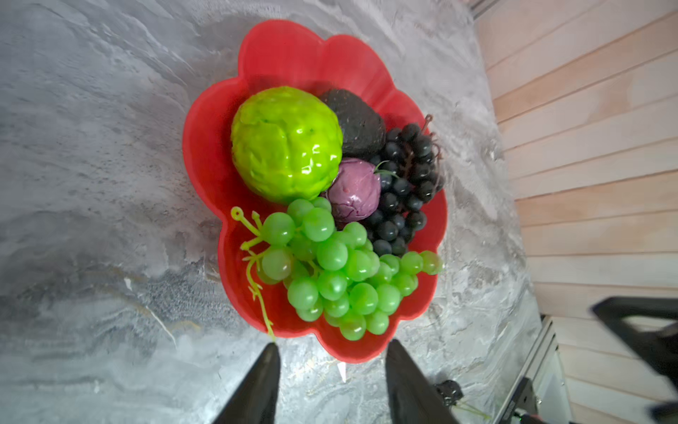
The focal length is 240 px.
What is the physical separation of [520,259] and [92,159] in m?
0.687

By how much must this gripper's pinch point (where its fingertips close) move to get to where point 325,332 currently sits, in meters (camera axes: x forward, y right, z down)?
(0.072, -0.004, 0.023)

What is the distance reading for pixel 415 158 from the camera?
0.233 meters

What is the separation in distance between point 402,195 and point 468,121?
0.331 meters

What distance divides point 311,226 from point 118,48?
6.75 inches

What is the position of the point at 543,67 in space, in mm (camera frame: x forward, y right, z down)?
(520, 461, -309)

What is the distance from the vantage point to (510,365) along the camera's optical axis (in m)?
0.430

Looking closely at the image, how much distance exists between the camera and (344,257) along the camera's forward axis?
142 millimetres

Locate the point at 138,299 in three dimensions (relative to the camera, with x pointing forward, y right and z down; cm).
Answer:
(14.8, -12.1, 4.7)

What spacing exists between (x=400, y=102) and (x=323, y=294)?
0.204 metres

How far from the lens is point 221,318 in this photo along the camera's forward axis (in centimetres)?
17.3

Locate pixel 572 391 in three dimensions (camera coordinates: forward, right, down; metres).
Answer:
(0.587, 0.597, 0.398)

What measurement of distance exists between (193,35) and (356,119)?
0.141 meters

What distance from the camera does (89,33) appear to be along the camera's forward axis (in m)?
0.150

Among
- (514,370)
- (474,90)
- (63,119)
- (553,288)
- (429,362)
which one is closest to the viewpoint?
(63,119)

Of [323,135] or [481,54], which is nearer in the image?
[323,135]

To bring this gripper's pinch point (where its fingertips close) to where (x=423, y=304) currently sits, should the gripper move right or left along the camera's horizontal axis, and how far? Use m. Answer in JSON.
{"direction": "right", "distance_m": 0.089}

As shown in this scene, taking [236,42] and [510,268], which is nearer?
[236,42]

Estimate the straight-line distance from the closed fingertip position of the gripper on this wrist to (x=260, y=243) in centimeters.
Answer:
7.6

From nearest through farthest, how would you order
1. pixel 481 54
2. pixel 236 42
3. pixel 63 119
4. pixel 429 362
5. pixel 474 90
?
pixel 63 119, pixel 236 42, pixel 429 362, pixel 474 90, pixel 481 54

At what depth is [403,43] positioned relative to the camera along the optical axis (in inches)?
14.07

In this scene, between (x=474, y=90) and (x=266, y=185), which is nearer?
(x=266, y=185)

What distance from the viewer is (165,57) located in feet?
0.567

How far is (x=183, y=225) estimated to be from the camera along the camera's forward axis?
16.6 cm

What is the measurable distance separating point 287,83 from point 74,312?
0.620 feet

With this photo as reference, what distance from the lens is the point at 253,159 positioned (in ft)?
0.472

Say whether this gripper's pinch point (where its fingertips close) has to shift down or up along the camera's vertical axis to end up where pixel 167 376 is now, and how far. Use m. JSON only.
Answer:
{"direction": "down", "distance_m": 0.043}
